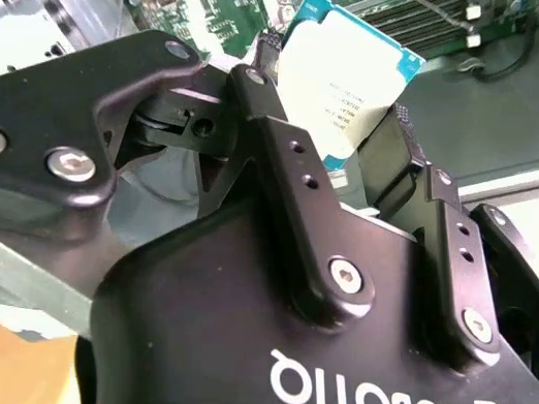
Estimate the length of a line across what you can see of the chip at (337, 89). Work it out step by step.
Actual size ≈ 3.8 cm
Opposite edges: (281, 53), (377, 115)
Apparent size = √((377 − 281)² + (115 − 53)²) = 114 px
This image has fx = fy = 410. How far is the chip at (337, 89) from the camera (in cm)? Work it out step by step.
Depth = focal length × actual size ÷ apparent size = 410 × 3.8 ÷ 114 = 13.7 cm
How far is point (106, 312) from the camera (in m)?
0.053
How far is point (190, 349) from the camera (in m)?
0.049
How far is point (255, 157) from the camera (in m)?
0.081
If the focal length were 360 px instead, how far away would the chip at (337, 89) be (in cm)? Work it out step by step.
Depth = focal length × actual size ÷ apparent size = 360 × 3.8 ÷ 114 = 12.0 cm
